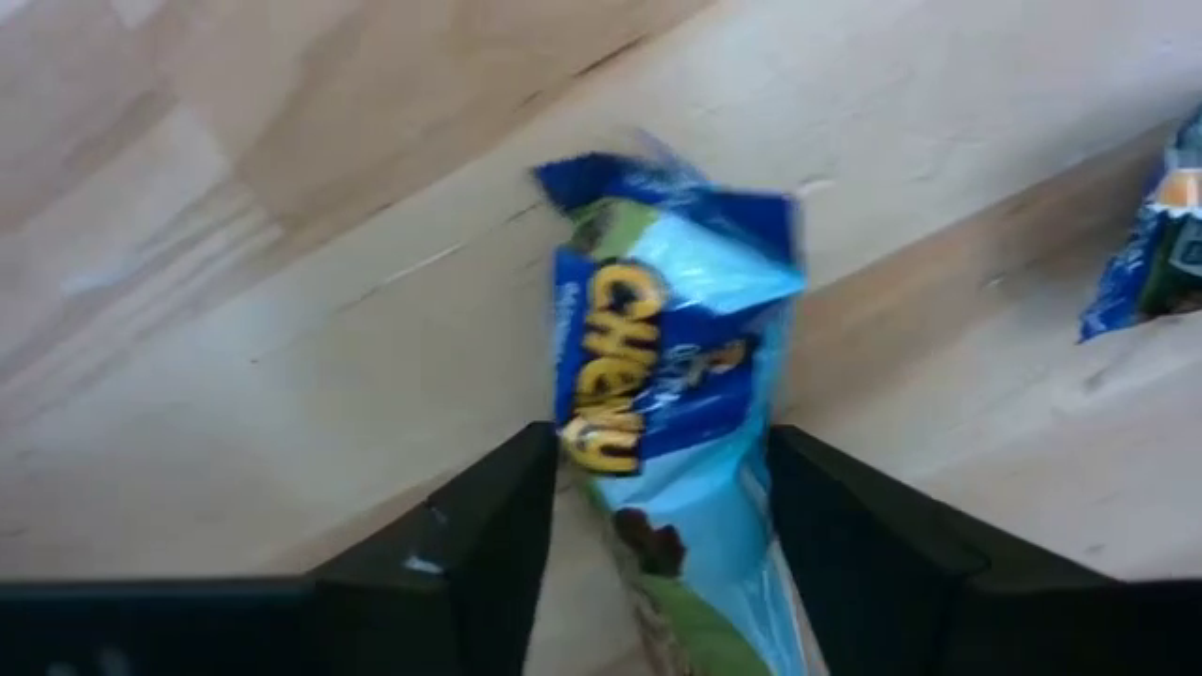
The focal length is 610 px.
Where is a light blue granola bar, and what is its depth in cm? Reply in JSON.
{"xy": [667, 384], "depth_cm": 8.5}
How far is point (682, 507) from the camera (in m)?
0.095
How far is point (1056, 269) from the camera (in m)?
0.099
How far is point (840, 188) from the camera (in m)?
0.092
